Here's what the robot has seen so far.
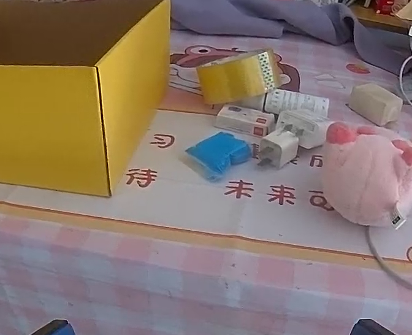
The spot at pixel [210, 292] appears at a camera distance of 324 millimeters.
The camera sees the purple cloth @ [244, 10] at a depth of 732 millimeters.
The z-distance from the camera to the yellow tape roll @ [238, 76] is 477 millimeters.
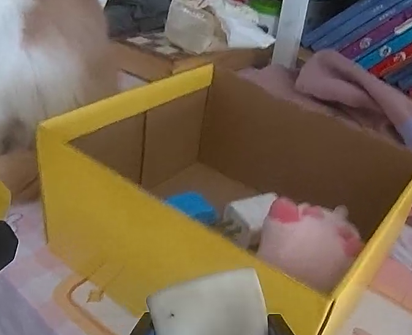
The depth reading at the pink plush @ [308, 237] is 322 millimeters.
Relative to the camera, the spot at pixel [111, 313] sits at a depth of 330 millimeters.
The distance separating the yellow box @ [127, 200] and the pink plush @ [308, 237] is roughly 134 millimeters.
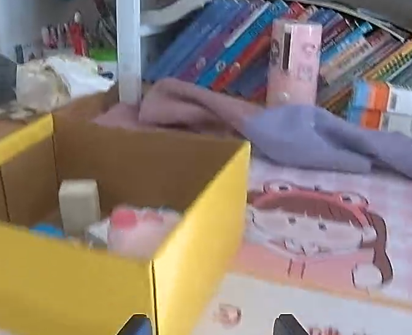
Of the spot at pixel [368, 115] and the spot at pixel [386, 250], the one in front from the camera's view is the spot at pixel [386, 250].
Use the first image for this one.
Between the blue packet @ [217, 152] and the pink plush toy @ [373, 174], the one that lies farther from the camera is the blue packet.
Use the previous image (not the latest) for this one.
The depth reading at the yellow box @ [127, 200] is 277 millimeters.
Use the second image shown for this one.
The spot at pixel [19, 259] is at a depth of 363 millimeters.
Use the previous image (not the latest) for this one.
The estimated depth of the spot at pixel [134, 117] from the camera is 401 millimeters.
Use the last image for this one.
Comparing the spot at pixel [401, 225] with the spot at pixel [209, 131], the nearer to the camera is the spot at pixel [401, 225].
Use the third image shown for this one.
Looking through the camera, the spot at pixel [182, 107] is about 737 millimeters away.
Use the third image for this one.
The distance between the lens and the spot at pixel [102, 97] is 877 millimeters.
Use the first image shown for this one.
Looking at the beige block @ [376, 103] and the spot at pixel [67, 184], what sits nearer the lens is the spot at pixel [67, 184].
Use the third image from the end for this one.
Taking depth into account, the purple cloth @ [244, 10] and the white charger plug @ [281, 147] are 401 millimeters apart.
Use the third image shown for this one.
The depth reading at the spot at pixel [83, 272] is 280 millimeters.
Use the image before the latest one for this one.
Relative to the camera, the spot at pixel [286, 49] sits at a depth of 787 millimeters.
